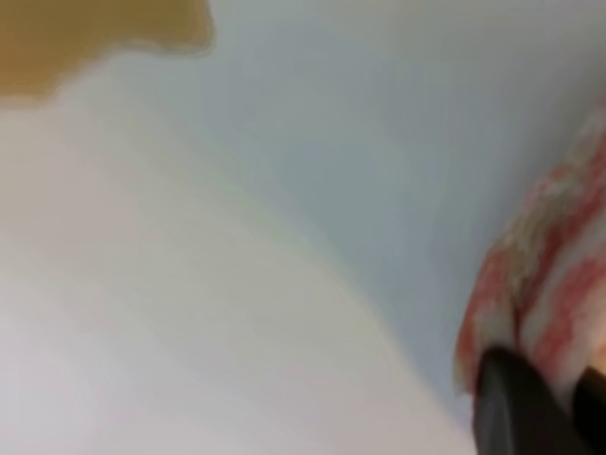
From the viewpoint of this photo, pixel (135,67) is 0.155m away.
From the viewpoint of this photo, pixel (227,364) is 0.169m away.
The distance from the camera to pixel (312,424) is 0.169m.
Looking through the camera, pixel (31,315) is about 0.175m away.
